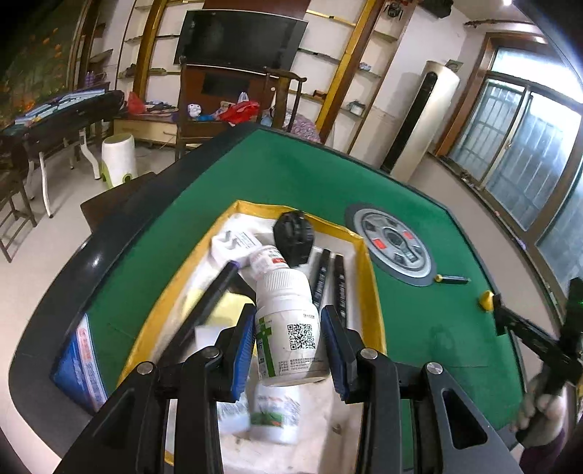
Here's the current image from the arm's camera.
Quick check: how far is the surface at <384, 252> from the white pill bottle at <287, 321>? I need it in centimetres. Format: JSON
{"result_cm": 31.7}
Which of the two, the yellow-rimmed tray at <368, 263> or the white pill bottle at <287, 321>, is further from the camera? Format: JSON
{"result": "yellow-rimmed tray"}
Nearer to camera: the surface at <234, 102>, or the surface at <384, 252>? Format: JSON
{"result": "surface at <384, 252>"}
